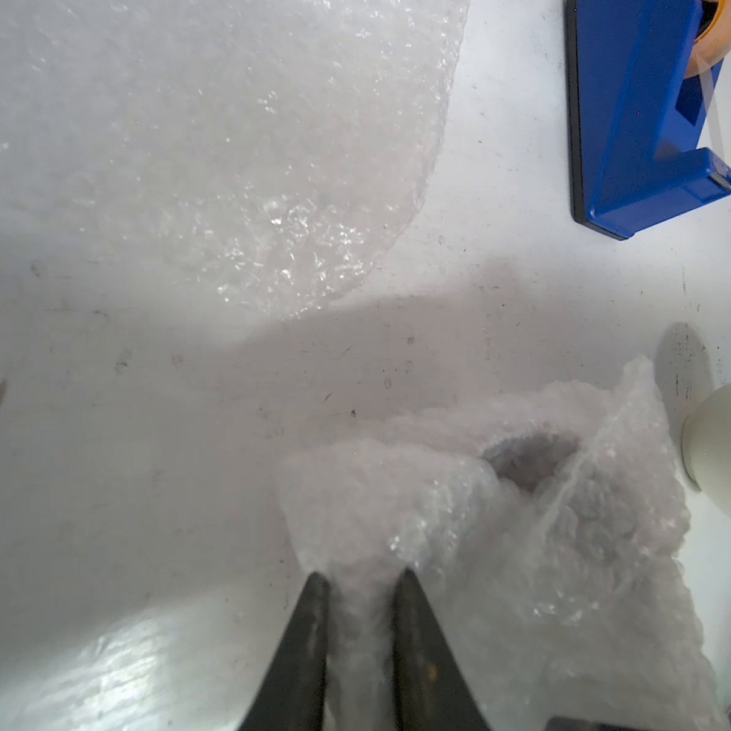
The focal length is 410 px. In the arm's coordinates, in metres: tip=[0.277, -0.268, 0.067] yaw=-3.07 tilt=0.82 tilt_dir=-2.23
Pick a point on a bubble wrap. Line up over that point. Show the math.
Bubble wrap: pixel (225, 135)
Where the gripper would land: (270, 535)
Error right in the image: about -0.020 m
Error up in the image: about 0.124 m
Image right, in the arm's axes = (cos(yaw), sin(yaw)) = (cos(-3.07), sin(-3.07)) = (-0.997, -0.072)
Image up, in the arm's axes = (-sin(yaw), cos(yaw)) = (0.072, -0.997)
Move = error right * image right + error up * image up = -0.020 * (-0.997, -0.072) + 0.124 * (0.072, -0.997) = (0.029, -0.122) m
New position = tip + move = (0.277, -0.268) + (0.029, -0.122) = (0.306, -0.390) m
Length of the move = sqrt(0.029^2 + (-0.122)^2) = 0.125 m
Already lined up (within 0.02 m)? 0.125 >= 0.02, so no
